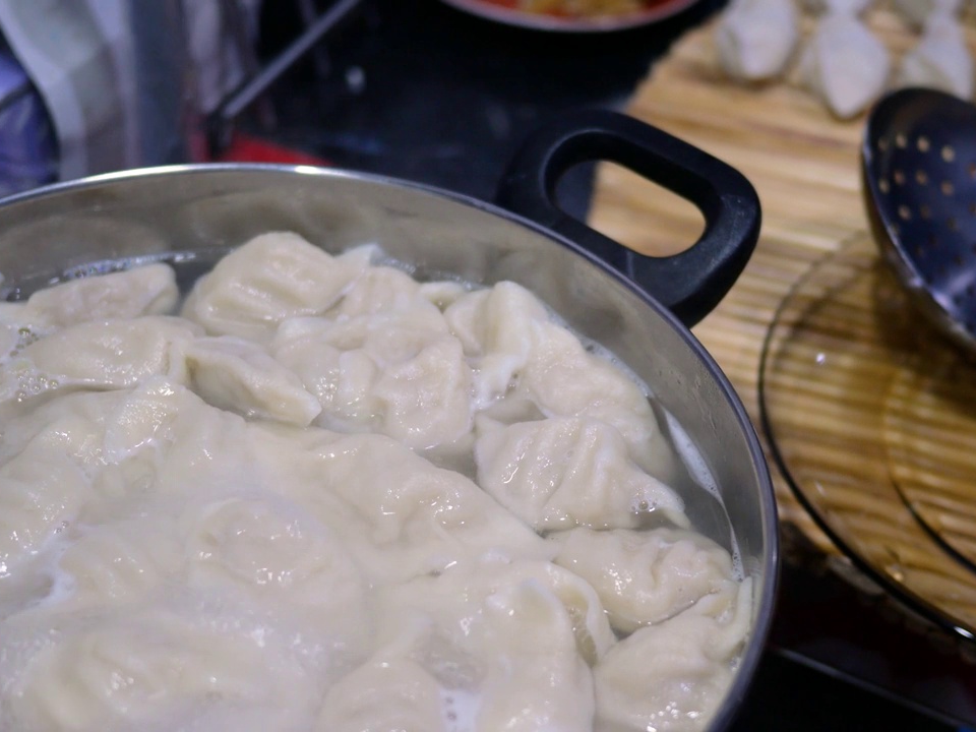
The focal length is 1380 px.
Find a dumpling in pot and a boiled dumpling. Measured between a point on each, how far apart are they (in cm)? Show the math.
Dumpling in pot: pixel (571, 478), depth ≈ 36.7 cm
Boiled dumpling: pixel (389, 503), depth ≈ 35.7 cm
Difference across the image ≈ 4.8 cm
Depth difference = 36.7 − 35.7 = 1.0 cm
Total distance = √(difference across the image² + depth difference²) = √(4.8² + 1.0²) = 4.9 cm
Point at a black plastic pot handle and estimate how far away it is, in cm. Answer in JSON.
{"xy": [662, 167], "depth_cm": 39.6}
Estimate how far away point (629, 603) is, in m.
0.349
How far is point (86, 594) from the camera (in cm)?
33.1
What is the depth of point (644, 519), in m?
0.373
